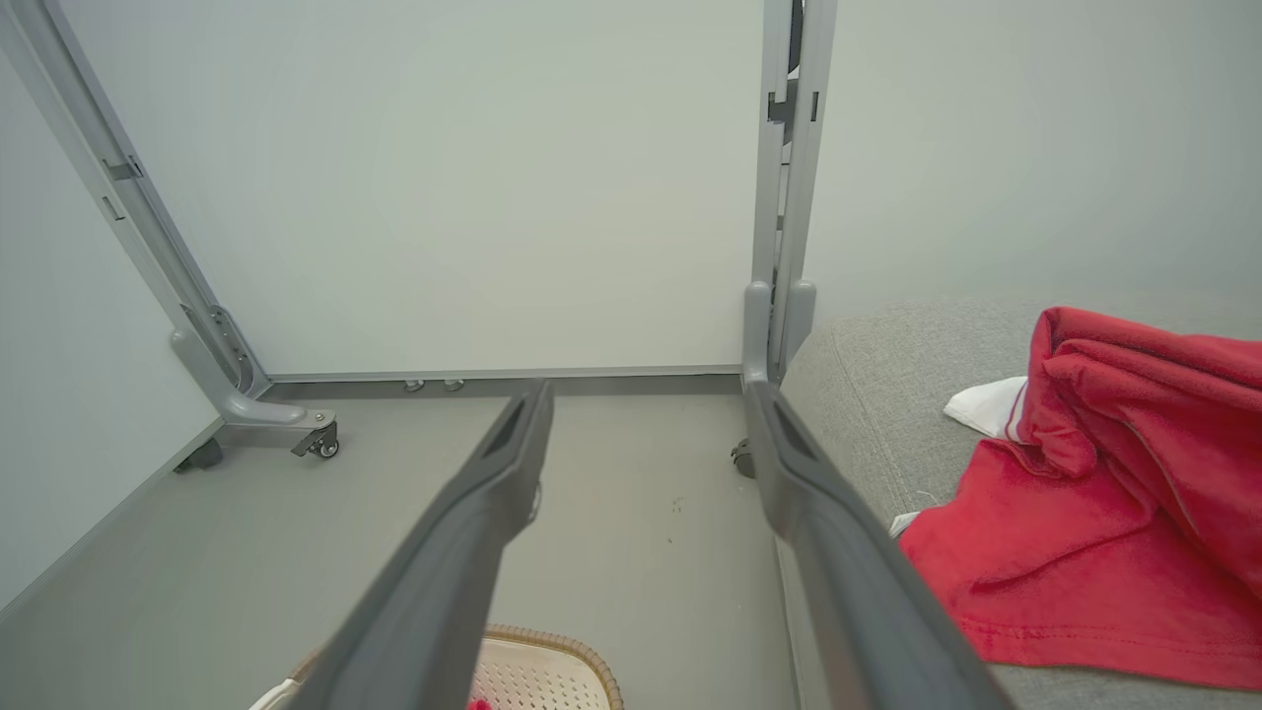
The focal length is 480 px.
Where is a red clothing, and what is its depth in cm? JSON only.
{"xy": [1088, 550], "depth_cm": 21.5}
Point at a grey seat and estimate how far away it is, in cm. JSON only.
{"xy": [882, 366], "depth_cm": 38.7}
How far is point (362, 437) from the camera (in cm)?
89.2
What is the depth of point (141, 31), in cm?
62.5
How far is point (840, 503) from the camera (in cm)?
7.6
